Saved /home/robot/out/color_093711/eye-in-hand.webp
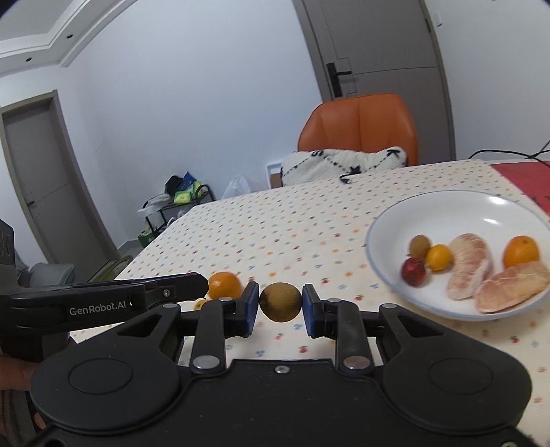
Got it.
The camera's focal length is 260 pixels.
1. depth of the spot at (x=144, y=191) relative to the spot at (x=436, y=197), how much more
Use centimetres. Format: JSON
{"value_cm": 187.9}
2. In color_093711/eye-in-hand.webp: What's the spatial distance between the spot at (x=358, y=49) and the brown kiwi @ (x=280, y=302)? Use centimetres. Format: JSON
{"value_cm": 170.3}
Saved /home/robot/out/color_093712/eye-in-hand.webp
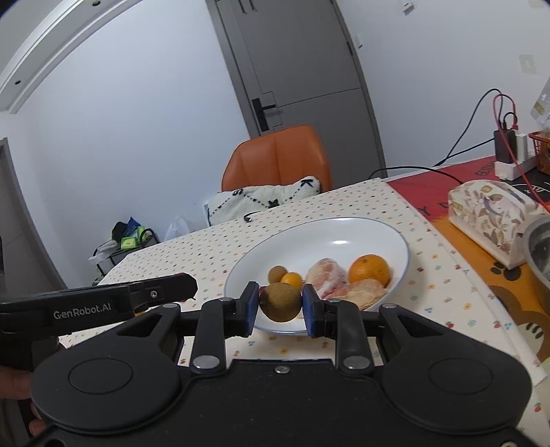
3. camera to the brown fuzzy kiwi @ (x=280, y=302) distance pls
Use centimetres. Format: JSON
{"value_cm": 12.2}
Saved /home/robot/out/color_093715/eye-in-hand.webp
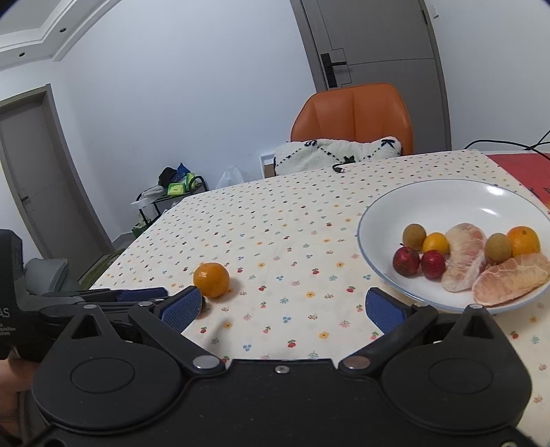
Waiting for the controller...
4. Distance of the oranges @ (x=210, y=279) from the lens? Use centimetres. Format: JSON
{"value_cm": 24.4}
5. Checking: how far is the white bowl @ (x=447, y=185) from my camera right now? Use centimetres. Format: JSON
{"value_cm": 25.8}
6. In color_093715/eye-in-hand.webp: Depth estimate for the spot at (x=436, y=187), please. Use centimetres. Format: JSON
{"value_cm": 26.3}
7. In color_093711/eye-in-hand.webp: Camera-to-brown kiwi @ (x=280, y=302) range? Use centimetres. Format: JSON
{"value_cm": 12.3}
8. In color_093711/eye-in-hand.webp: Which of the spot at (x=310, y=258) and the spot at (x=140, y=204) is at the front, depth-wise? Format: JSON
{"value": "spot at (x=310, y=258)"}
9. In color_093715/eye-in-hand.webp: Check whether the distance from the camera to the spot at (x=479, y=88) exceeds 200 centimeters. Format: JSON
{"value": false}
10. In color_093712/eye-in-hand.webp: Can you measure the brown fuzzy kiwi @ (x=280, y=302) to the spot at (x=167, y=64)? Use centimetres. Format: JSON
{"value_cm": 195.9}
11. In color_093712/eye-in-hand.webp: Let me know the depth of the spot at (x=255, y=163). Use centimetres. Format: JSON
{"value_cm": 103.4}
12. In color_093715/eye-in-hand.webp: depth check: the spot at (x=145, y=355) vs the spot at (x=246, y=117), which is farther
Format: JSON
{"value": "spot at (x=246, y=117)"}
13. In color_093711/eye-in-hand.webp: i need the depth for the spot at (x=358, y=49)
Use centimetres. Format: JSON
{"value_cm": 128.2}
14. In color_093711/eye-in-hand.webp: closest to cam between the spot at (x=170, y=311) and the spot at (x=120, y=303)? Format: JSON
{"value": "spot at (x=170, y=311)"}
